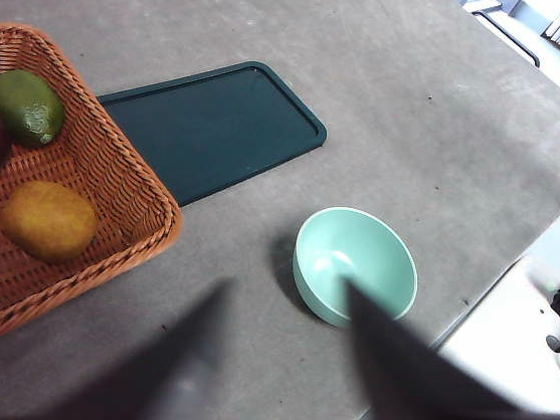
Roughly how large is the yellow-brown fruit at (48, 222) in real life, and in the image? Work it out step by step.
True size ≈ 5.7 cm
Edge pixels: (28, 253), (70, 189)
Size in pixels = √((70 − 28)² + (253 − 189)²) = 77 px
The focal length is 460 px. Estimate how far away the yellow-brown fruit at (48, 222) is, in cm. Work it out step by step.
Distance from the camera = focal length × true size ÷ size in pixels = 460 × 5.7 ÷ 77 = 34.1 cm
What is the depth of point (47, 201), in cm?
35.4
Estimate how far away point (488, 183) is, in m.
0.647
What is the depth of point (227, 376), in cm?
37.1
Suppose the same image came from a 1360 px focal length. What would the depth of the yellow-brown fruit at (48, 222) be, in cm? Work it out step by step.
Distance from the camera = focal length × true size ÷ size in pixels = 1360 × 5.7 ÷ 77 = 100.7 cm
